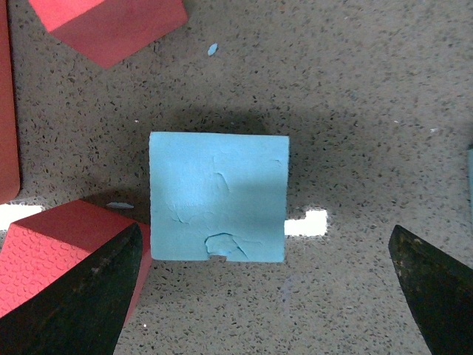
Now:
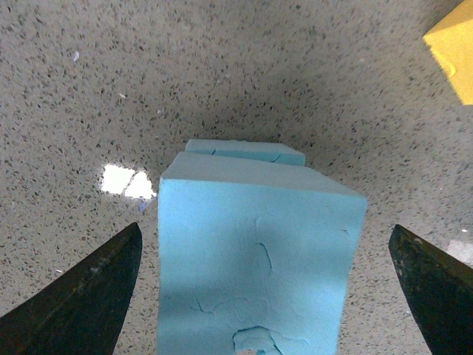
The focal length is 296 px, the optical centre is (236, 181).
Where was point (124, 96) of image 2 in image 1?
[402, 123]
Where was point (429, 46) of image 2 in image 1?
out of view
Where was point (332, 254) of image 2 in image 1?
moved
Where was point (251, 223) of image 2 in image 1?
moved
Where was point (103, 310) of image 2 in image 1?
on the gripper
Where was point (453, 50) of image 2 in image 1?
out of view
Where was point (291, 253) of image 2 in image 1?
moved
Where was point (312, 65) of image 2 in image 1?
out of view
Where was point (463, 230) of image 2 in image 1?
out of view
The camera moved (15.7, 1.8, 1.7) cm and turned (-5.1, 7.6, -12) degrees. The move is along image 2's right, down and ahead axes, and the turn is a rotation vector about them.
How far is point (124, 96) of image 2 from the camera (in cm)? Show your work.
Match in image 1: (402, 123)
Lens distortion: small
Corrected for the turn = (402, 123) rotated by (5.1, -7.6, 12) degrees = (366, 130)
Parallax in x = 366 - 124 = 242 px
Pixels from centre = 366 - 236 = 130 px
Depth = (focal length × move right - pixels from centre × move ahead) / parallax = (296 × 15.7 - 130 × 1.7) / 242 = (4647.2 - 221) / 242 = 4426.2 / 242 = 18.3 cm
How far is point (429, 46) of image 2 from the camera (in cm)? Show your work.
Match in image 1: out of view, so can't triangulate
Estimated depth ≈ 19.5 cm
